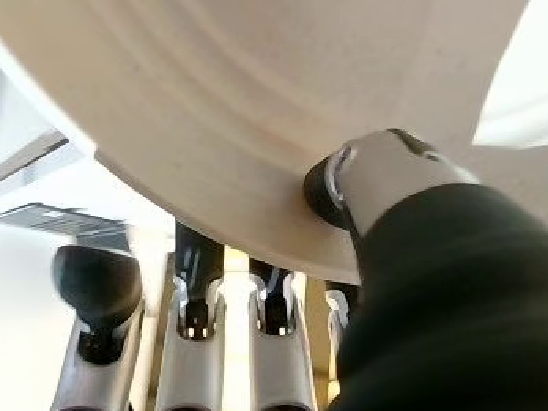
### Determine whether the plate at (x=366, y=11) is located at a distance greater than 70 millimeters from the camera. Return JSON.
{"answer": true}

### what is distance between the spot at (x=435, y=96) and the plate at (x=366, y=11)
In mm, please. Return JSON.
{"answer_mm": 31}

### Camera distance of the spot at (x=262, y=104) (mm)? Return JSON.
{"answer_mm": 126}

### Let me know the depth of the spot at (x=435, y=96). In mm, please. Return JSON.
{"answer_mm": 140}

